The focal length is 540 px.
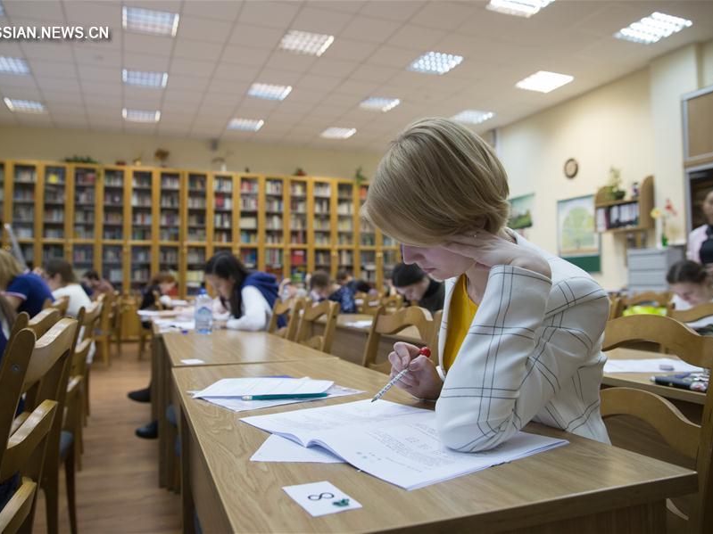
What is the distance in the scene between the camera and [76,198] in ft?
30.2

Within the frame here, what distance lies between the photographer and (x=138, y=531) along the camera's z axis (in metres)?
2.10

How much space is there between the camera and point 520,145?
956cm

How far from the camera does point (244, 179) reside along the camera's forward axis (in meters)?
10.3

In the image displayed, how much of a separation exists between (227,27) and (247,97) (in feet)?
7.36

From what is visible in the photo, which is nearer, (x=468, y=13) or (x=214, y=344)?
(x=214, y=344)

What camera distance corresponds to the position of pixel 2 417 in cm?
78

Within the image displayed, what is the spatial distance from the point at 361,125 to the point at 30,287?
279 inches

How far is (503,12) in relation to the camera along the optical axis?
5.68m

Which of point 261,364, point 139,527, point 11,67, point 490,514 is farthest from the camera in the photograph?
point 11,67

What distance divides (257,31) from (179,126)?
3953mm

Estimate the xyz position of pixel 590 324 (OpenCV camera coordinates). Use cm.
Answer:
(37, 9, 88)

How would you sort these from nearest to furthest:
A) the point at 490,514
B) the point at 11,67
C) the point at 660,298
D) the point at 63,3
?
the point at 490,514 < the point at 660,298 < the point at 63,3 < the point at 11,67

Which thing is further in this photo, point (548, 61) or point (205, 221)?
point (205, 221)

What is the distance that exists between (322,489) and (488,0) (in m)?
5.80

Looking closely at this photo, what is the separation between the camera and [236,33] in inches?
236

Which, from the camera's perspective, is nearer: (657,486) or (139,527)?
(657,486)

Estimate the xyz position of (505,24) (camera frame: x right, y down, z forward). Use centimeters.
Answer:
(162, -264, 595)

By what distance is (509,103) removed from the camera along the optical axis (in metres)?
8.61

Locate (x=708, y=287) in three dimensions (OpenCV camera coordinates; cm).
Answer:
(209, 12, 328)

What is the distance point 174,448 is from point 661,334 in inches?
78.5

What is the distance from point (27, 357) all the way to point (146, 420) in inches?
135

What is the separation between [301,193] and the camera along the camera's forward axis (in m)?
10.7
